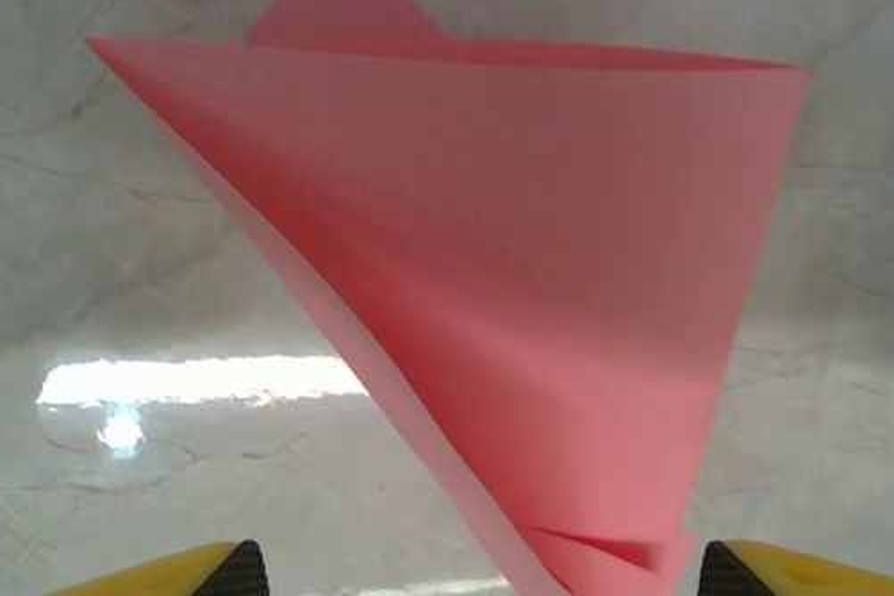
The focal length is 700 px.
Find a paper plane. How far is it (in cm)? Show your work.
Position in the image: (521, 291)
Edge pixels: (360, 382), (776, 65)
Size in the image = sqrt((776 - 360)^2 + (382 - 65)^2) = 523 px
Real size ≈ 10.0 cm
Distance = focal length * real size / size in the image = 700 * 10.0 / 523 = 13.4 cm
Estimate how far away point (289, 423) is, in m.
0.134
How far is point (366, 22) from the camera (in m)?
0.109
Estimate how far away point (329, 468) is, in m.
0.141
